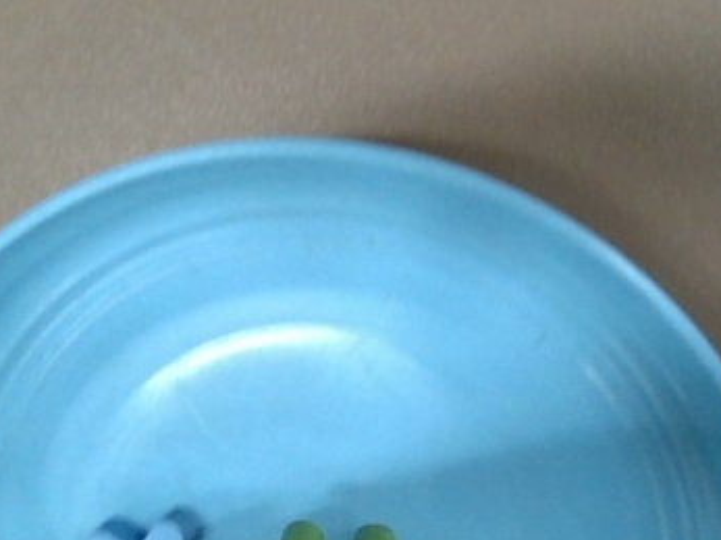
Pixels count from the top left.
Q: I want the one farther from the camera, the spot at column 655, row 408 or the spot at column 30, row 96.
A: the spot at column 30, row 96
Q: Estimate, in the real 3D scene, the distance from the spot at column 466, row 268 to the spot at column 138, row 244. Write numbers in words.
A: seven centimetres
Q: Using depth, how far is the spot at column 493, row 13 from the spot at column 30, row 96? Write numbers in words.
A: ten centimetres
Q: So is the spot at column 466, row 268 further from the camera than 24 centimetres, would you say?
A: no
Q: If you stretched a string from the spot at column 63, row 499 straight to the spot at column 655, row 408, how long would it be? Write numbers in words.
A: fourteen centimetres
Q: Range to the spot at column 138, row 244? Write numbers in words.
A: seventeen centimetres
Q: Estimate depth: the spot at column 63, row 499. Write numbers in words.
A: nineteen centimetres
